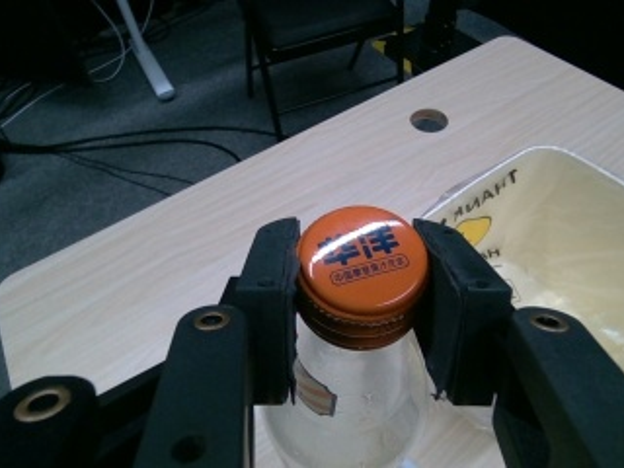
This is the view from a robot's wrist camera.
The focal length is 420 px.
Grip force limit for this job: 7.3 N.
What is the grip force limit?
7.3 N

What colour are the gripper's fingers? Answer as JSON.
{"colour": "black"}

please estimate depth for the point at (215, 389)
No need to be exact.
Somewhere near 6 centimeters.

How far is the point at (94, 219) beyond the orange cap @ (359, 260) as seen from the camera? No need to be exact.
by 126 centimeters

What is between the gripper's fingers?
the bottle's cap

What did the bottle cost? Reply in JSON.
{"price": null, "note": "can't tell from the photo"}

